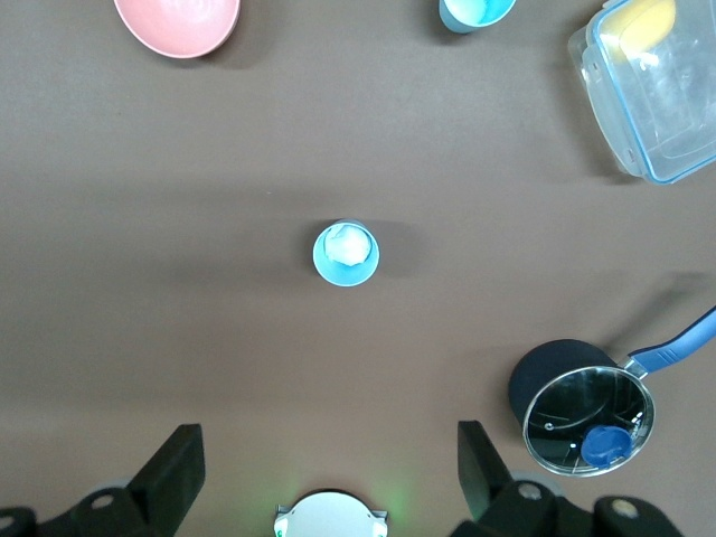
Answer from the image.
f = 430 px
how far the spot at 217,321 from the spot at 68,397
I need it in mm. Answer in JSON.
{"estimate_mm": 278}

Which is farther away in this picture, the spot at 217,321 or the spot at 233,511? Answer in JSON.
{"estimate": "spot at 233,511"}

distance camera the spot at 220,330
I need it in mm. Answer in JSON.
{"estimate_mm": 623}

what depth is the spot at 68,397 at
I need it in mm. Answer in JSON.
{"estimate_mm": 661}

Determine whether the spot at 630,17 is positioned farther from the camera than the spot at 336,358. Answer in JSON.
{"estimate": false}

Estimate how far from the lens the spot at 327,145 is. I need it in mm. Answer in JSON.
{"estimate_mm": 546}

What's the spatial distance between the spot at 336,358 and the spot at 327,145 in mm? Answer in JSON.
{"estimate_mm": 299}

